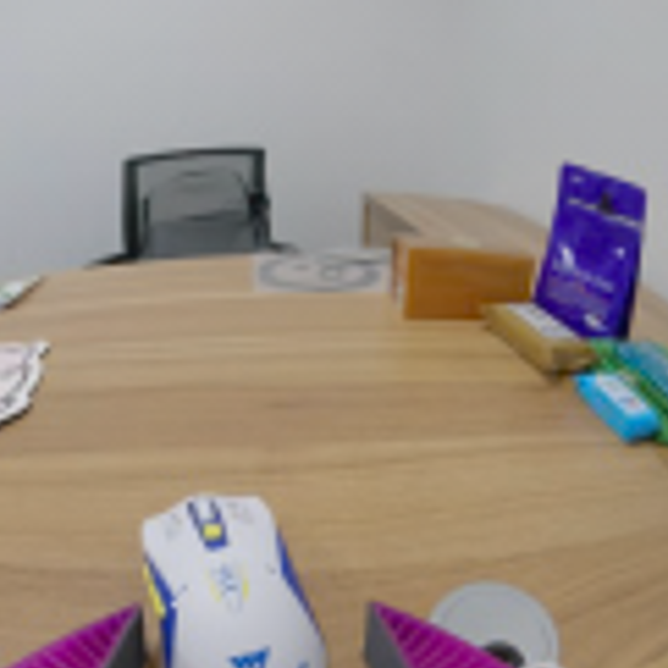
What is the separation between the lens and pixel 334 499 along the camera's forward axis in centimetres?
25.5

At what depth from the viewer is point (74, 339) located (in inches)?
17.26

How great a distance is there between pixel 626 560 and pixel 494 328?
11.50 inches

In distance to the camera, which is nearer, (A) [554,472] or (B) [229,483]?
(B) [229,483]

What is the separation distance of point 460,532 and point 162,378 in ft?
0.838

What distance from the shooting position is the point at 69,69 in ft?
4.501

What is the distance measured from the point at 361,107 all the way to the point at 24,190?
50.35 inches

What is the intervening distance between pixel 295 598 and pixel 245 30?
1768 millimetres

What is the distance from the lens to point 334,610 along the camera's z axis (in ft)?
0.617

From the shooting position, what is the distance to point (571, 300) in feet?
1.585

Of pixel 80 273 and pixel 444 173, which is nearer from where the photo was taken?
pixel 80 273

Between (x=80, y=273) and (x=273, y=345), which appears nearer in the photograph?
(x=273, y=345)

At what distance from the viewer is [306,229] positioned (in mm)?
1766

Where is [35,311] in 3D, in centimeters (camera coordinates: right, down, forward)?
(-36.2, -4.1, 51.7)

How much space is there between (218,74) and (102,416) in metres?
1.554

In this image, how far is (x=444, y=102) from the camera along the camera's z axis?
163.9 centimetres

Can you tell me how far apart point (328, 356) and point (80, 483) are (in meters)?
0.230

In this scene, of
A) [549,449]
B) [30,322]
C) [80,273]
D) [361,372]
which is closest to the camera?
[549,449]

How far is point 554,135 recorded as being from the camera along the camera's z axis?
49.75 inches

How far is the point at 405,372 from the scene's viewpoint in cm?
39.2

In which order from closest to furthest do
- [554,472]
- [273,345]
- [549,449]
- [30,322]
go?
[554,472], [549,449], [273,345], [30,322]

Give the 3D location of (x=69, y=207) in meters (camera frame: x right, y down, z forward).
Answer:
(-0.953, -0.520, 1.578)

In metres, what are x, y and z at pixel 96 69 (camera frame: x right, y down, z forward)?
(-0.776, -1.011, 1.398)
